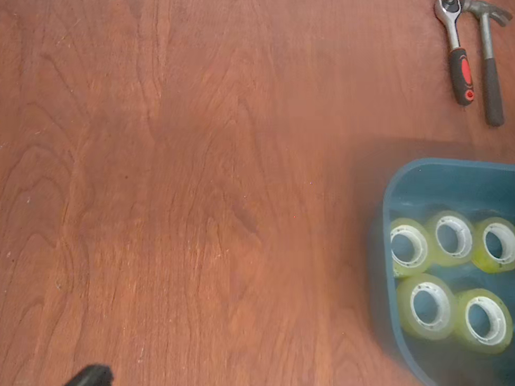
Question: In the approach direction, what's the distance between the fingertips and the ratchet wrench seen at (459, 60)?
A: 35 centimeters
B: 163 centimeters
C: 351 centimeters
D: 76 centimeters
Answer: A

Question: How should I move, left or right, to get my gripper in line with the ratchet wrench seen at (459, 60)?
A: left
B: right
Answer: B

